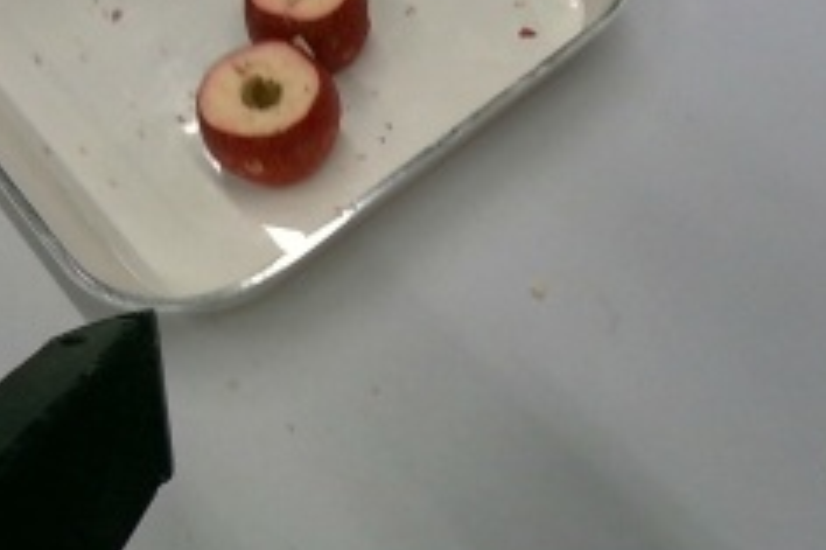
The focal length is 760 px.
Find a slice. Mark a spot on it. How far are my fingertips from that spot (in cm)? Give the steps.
Where the fingertips would meet: at (492, 330), depth ≈ 11.2 cm
Slice: at (267, 92), depth ≈ 16.8 cm
Forward = object depth − fingertip depth = 16.8 − 11.2 = 5.6 cm
Right of the fingertips ≈ -4.5 cm
Down from the fingertips ≈ -4.9 cm
Total distance = √(forward² + right² + down²) = √(5.6² + (-4.5)² + (-4.9)²) = 8.7 cm
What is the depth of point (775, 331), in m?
0.16
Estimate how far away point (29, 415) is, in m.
0.07
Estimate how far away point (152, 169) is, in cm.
17.6
